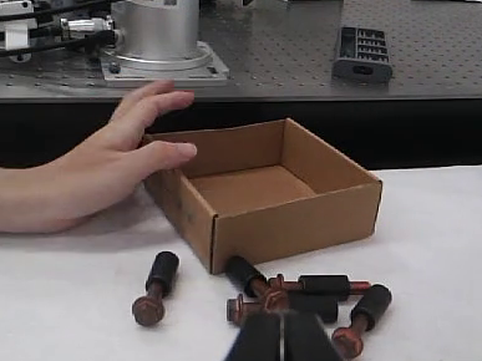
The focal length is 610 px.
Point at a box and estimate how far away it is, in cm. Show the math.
Location: (267, 193)
Edge pixels: (160, 206), (380, 182)
Span in the image = √((380 - 160)² + (206 - 182)²) = 221 px
Real span ≈ 17.7 cm
Distance = focal length × real span / span in the image = 610 × 17.7 / 221 = 48.9 cm
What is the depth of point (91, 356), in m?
0.355
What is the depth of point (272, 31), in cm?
83.8
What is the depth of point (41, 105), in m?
0.553
